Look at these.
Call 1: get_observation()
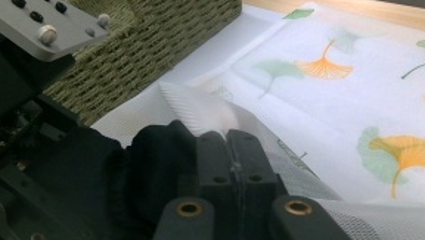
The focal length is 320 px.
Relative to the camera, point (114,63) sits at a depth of 32.9 cm.
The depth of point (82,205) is 13.2 cm.
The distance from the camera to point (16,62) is 10.7 cm.
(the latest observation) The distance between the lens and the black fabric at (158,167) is 13.6 cm.
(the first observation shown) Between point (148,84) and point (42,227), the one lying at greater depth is point (148,84).
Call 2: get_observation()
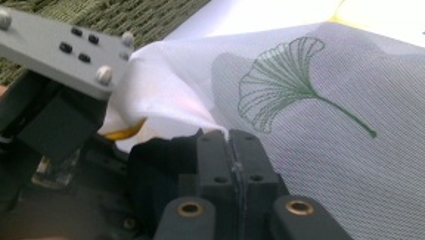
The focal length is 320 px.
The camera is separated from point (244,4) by 36.3 cm.
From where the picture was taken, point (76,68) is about 10.8 cm away.
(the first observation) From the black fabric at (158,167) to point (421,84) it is 25.6 cm.
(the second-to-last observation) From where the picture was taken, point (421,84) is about 28.4 cm away.
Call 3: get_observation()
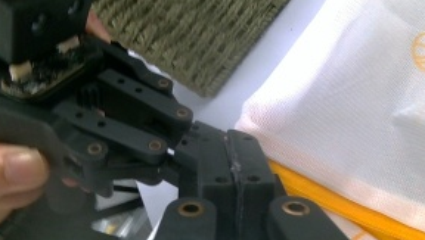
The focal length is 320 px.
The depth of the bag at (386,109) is 15.2 cm.
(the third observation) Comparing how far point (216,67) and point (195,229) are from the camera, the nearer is point (195,229).
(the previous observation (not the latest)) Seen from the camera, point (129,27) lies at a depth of 32.5 cm.
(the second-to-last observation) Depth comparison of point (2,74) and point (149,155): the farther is point (2,74).
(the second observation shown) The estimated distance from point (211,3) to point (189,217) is 35.4 cm.
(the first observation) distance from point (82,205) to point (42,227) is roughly 1.9 cm
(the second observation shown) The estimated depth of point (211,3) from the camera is 38.4 cm.
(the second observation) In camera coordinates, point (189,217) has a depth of 6.7 cm.
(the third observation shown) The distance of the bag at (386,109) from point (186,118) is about 9.5 cm.
